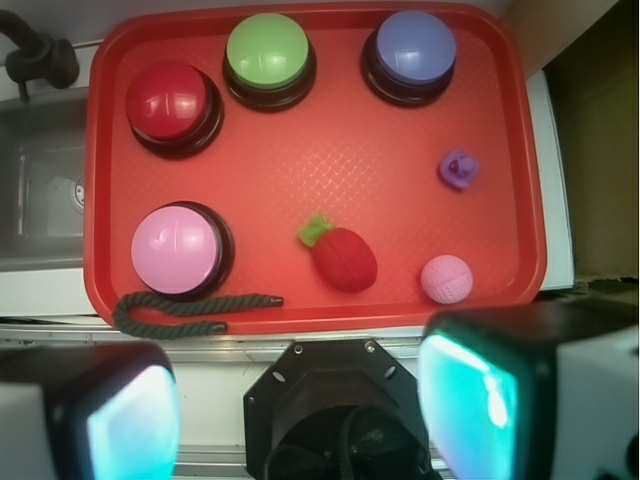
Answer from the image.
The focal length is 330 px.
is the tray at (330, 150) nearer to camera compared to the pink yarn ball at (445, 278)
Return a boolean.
False

